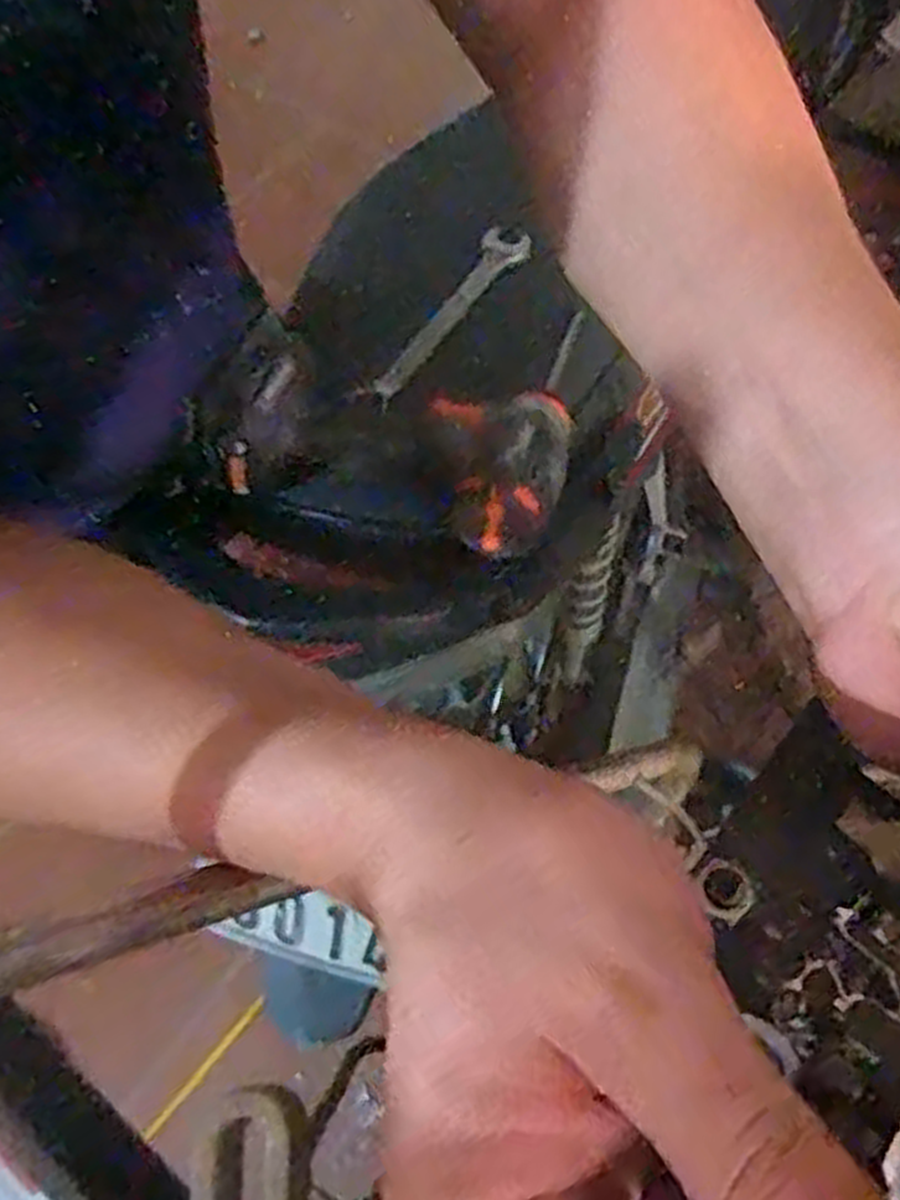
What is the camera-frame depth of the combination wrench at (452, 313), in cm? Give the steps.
Edge pixels: (520, 233), (364, 392)
True span across the line of sight: about 16.0 cm
Span in the image = sqrt((520 - 364)^2 + (392 - 233)^2) = 223 px
Focal length: about 970 px
Distance from the camera = focal length * true span / span in the image = 970 * 16.0 / 223 = 69.6 cm
